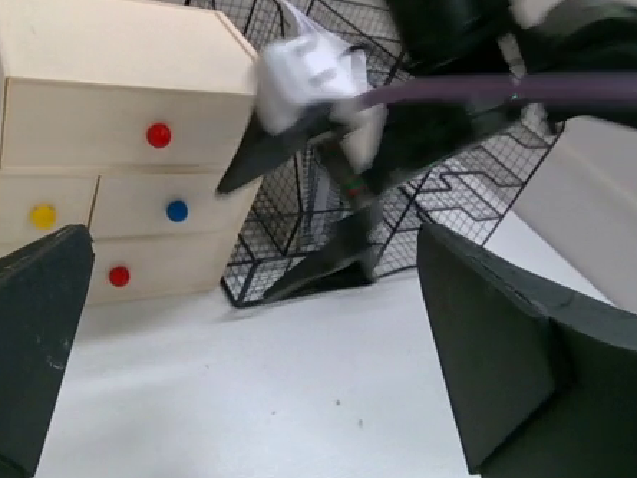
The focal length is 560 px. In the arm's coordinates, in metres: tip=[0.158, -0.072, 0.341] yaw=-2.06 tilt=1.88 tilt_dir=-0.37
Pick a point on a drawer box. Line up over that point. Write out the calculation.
Drawer box: at (104, 152)
Going straight down, the gripper lands: below the picture
Gap right in the picture: about -0.078 m
Gap up in the picture: about 0.253 m
Picture right, in the arm's axes = (cos(yaw), sin(yaw)) = (cos(-2.06), sin(-2.06)) = (-0.470, -0.883)
Picture up, in the arm's axes = (-sin(yaw), cos(yaw)) = (0.883, -0.470)
Move = gap right * picture right + gap up * picture up = -0.078 * (-0.470, -0.883) + 0.253 * (0.883, -0.470) = (0.260, -0.050) m
New position = tip + move = (0.158, -0.072) + (0.260, -0.050) = (0.418, -0.122) m
Length of the move = sqrt(0.260^2 + (-0.050)^2) = 0.265 m
Lined up before moving (within 0.02 m)? 0.265 >= 0.02, so no
